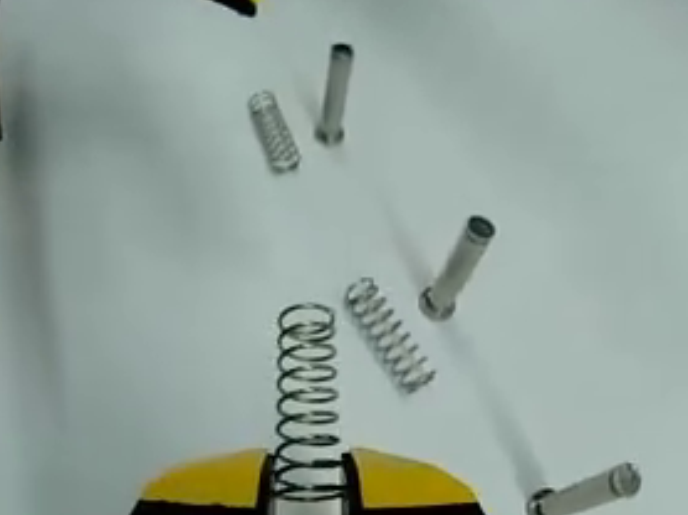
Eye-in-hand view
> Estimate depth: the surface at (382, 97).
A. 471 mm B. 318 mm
B
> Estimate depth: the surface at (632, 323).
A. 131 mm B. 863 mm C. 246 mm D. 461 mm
C
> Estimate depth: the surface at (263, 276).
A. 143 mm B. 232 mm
B
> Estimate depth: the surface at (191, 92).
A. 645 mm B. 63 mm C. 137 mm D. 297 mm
D
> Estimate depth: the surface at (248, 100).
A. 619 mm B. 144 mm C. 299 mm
C
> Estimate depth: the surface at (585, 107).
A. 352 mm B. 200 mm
A
